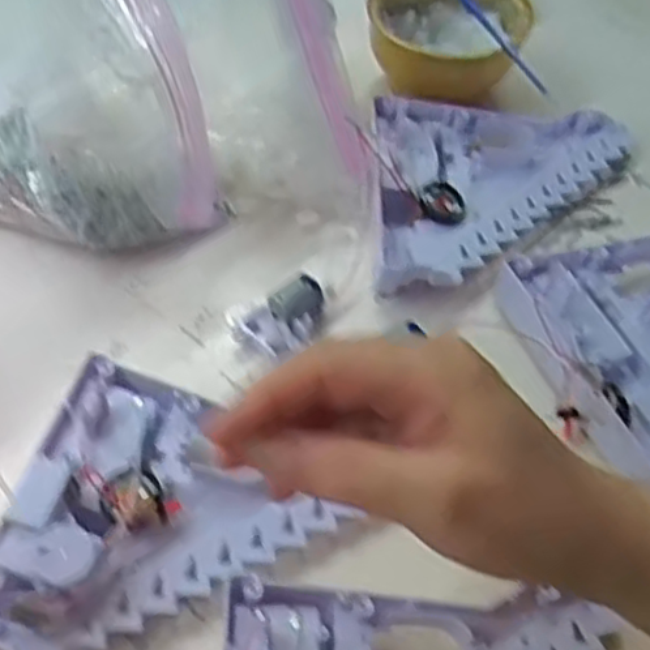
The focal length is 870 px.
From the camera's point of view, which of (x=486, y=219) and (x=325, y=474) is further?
(x=486, y=219)

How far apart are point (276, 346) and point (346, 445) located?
18.1 centimetres

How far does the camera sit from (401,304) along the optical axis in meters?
0.46

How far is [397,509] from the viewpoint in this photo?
0.818 ft

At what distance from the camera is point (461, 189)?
0.49 m

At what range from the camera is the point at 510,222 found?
0.48 m

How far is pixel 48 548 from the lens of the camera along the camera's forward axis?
326 millimetres

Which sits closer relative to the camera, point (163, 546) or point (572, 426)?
point (163, 546)

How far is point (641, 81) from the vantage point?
723 mm

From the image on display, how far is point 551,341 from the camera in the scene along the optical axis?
418 millimetres

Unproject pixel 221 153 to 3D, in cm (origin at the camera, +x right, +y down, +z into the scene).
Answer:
(-5.9, -9.7, 49.8)

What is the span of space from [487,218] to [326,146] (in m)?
0.10

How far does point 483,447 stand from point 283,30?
0.31m

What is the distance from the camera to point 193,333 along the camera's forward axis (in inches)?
17.55

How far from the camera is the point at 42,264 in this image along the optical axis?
469 mm

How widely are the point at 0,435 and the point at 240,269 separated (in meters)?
0.15

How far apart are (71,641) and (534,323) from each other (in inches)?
10.04

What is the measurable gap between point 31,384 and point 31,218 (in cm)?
9.5

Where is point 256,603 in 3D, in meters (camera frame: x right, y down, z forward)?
(-0.027, 0.109, 0.333)

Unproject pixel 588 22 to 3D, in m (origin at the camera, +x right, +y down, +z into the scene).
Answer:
(0.222, -0.254, 0.746)

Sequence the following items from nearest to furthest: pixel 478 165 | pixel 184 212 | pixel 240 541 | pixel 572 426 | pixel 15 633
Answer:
pixel 15 633
pixel 240 541
pixel 572 426
pixel 184 212
pixel 478 165

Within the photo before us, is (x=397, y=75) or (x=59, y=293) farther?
(x=397, y=75)

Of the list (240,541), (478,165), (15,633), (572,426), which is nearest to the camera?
(15,633)
